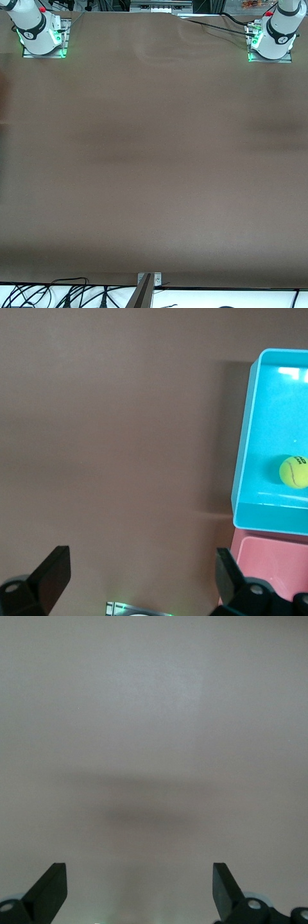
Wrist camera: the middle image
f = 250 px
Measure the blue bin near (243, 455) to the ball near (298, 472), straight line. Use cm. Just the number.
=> 11.7
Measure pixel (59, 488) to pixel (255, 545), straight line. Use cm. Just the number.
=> 49.2
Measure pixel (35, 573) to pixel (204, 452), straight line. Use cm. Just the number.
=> 45.8
